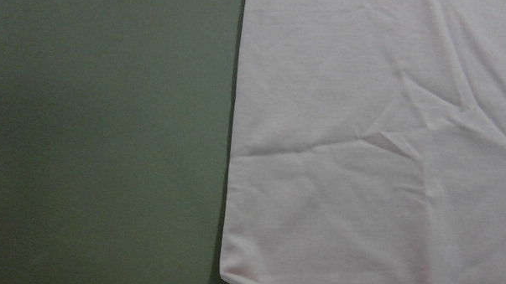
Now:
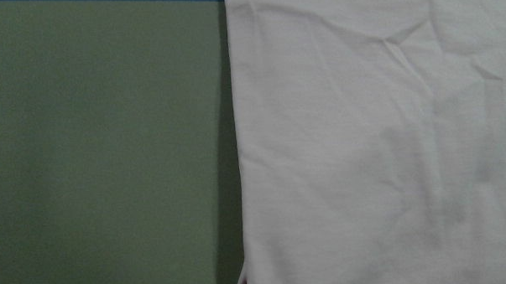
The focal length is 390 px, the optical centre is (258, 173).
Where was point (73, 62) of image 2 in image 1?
out of view
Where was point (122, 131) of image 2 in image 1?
out of view
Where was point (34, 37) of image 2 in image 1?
out of view
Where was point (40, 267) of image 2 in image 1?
out of view
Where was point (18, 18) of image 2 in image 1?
out of view
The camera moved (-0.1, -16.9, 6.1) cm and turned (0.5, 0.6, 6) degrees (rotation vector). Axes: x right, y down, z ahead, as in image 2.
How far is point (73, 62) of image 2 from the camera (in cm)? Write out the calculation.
In image 1: out of view, so can't triangulate
Depth: about 18.7 cm
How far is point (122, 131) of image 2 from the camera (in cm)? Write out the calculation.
In image 1: out of view, so can't triangulate
Depth: about 18.2 cm
